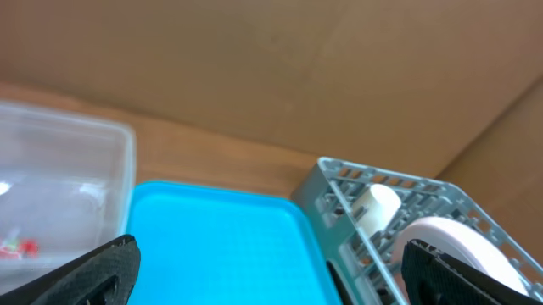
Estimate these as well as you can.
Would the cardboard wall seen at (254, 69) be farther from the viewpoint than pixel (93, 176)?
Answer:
Yes.
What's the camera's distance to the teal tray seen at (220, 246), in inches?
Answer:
15.6
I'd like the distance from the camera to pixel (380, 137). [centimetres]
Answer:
77.8
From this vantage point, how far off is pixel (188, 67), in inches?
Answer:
20.8
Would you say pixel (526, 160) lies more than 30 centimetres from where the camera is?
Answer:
Yes.
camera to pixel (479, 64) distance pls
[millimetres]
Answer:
699
